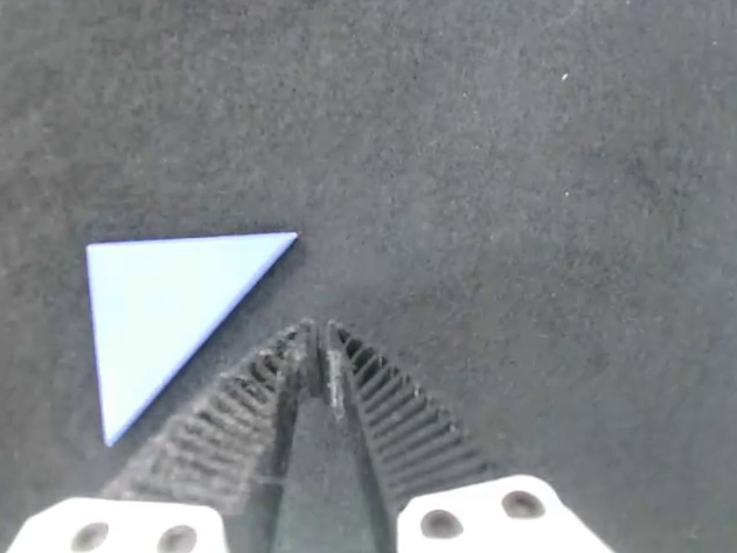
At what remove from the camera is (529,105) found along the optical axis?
0.477 ft

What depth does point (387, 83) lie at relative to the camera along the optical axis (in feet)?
0.460

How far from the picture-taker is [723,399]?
0.158 metres

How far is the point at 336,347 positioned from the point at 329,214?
0.039 m

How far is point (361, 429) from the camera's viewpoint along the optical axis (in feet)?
0.303

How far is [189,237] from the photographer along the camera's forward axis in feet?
0.445

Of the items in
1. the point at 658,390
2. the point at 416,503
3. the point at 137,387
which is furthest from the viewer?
the point at 658,390

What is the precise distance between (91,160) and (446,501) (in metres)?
0.115

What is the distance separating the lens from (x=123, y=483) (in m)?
0.079

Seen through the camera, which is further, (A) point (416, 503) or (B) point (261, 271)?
(B) point (261, 271)

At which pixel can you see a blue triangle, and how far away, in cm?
(158, 305), 12.9 cm

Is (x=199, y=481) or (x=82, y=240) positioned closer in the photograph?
(x=199, y=481)

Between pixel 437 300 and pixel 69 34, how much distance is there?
114mm

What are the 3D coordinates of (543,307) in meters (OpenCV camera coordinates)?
(0.050, 0.009, 0.149)

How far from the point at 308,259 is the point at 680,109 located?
0.115 m

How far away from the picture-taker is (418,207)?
14.3 cm

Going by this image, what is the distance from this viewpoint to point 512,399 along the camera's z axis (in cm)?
15.0

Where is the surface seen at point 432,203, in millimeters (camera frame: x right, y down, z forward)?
(18, -20, 144)
